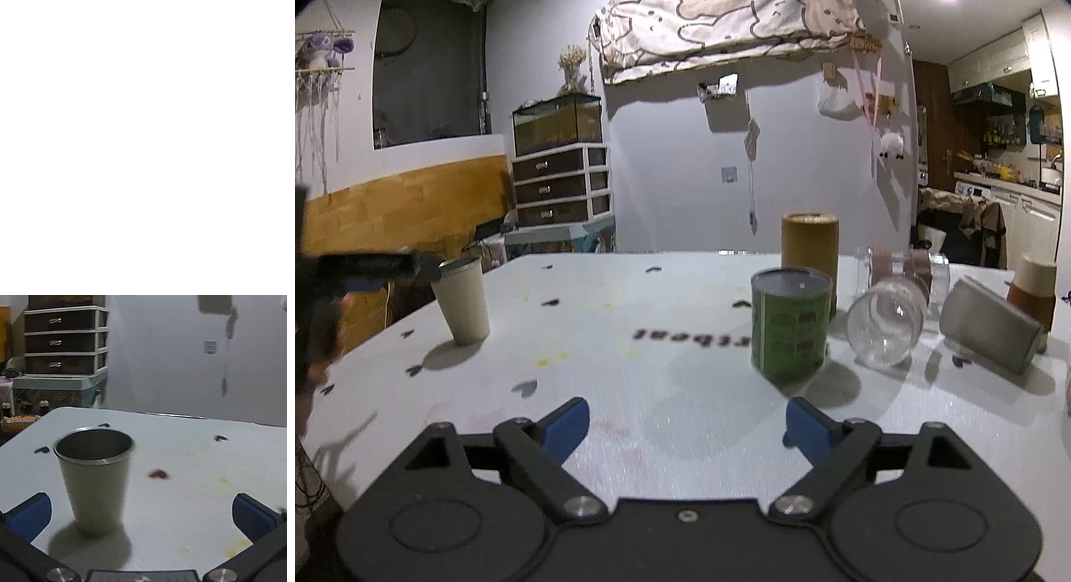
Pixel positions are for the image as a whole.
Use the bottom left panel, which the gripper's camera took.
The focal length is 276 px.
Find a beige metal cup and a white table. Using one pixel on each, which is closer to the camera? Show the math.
Beige metal cup: pixel (93, 480), depth ≈ 24.7 cm
White table: pixel (216, 464), depth ≈ 44.3 cm
Comparison: 24.7 < 44.3
Closer: beige metal cup
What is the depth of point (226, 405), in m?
1.199
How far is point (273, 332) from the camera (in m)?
1.040
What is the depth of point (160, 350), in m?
1.169
